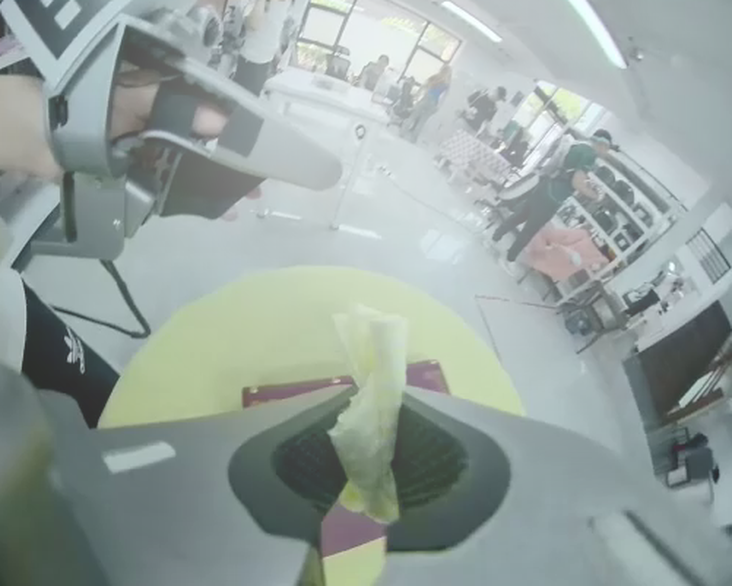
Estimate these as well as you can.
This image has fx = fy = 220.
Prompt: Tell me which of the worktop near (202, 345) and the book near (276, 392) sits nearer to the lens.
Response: the book

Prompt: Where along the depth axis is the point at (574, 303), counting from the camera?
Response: 2.23 meters

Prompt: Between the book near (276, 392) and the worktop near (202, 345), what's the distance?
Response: 0.11 meters

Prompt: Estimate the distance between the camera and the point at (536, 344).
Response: 1.68 meters

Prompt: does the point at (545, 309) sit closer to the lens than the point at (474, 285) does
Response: no

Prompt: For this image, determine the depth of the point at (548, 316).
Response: 2.05 meters

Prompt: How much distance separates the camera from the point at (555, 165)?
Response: 1.36 meters

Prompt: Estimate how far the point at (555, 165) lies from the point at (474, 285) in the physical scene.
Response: 1.33 meters

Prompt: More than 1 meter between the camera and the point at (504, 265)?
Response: yes

